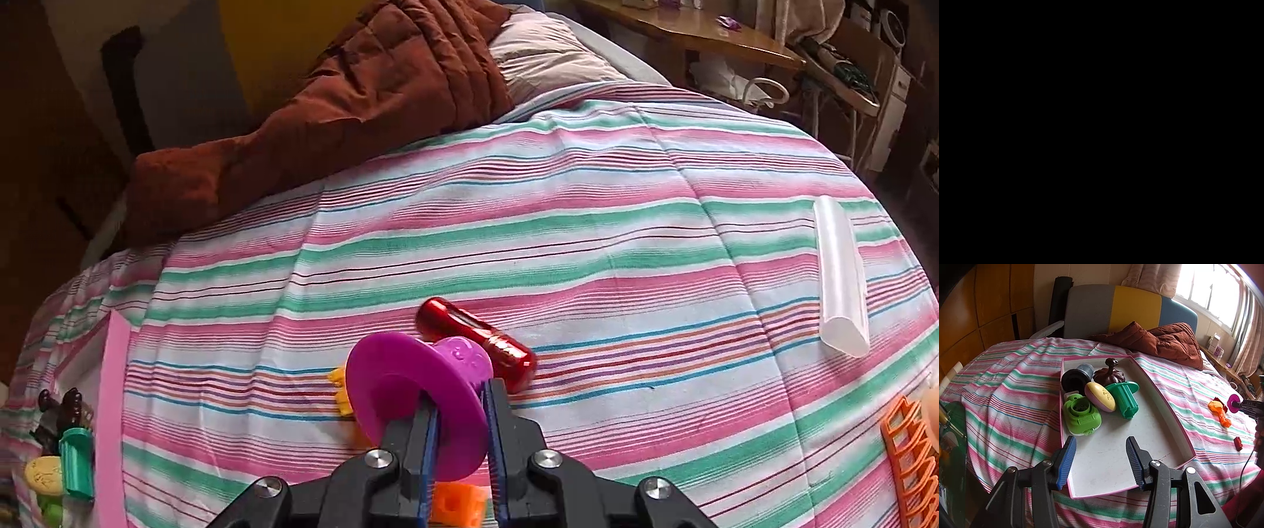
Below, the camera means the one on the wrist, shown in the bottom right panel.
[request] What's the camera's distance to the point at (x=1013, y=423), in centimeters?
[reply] 19.1 cm
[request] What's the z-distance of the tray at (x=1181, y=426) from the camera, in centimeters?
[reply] 17.7 cm
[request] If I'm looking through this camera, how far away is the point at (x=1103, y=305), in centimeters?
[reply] 71.2 cm
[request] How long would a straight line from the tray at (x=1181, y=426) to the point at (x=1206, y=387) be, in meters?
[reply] 0.350 m
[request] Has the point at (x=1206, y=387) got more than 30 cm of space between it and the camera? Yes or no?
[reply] yes
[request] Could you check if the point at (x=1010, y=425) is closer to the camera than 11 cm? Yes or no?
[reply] no
